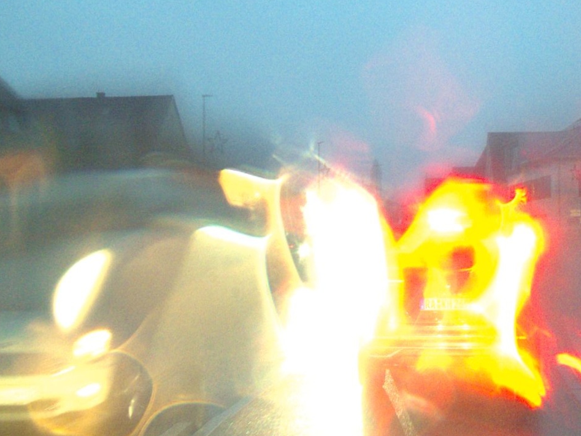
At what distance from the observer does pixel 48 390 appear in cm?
812

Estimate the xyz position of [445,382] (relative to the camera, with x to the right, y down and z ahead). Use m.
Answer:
(1.39, 1.41, 8.83)

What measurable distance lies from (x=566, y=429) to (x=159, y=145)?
73787mm

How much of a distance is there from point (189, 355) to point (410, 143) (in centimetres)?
283

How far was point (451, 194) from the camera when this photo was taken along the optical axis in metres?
8.99

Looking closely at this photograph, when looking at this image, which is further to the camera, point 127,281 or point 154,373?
point 127,281

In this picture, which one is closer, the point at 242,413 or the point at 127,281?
the point at 242,413

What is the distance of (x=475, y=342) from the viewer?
880 centimetres

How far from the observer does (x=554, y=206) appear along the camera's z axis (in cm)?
7699

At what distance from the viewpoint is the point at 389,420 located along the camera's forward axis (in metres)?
8.19

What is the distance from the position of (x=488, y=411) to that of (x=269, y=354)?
4.73 metres

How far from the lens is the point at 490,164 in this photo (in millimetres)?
8837

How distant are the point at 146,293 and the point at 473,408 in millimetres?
3205

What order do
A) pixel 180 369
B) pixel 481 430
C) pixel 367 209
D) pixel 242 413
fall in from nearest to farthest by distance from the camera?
1. pixel 481 430
2. pixel 242 413
3. pixel 367 209
4. pixel 180 369

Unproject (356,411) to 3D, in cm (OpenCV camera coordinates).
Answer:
(58, 163, 872)

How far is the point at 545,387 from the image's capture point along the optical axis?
29.7 ft

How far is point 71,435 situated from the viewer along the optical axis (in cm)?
811

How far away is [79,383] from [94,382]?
0.12 meters

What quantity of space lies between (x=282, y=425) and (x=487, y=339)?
2.05 m

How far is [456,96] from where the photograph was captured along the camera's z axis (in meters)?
8.94

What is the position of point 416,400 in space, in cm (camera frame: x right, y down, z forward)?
(114, 158, 893)

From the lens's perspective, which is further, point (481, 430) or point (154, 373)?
point (154, 373)

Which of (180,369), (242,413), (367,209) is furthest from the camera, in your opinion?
(180,369)
